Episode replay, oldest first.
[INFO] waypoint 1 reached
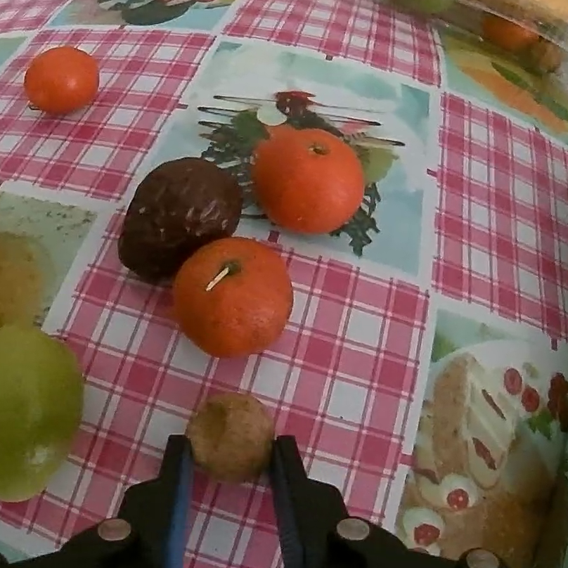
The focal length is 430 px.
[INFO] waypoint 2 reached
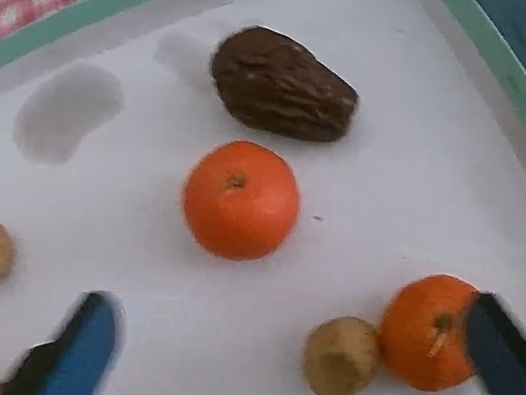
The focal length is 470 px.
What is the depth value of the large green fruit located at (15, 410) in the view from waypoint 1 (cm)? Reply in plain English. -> Depth: 9.8 centimeters.
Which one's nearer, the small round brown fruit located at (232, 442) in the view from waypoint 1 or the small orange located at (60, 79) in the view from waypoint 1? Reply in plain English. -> The small round brown fruit is nearer.
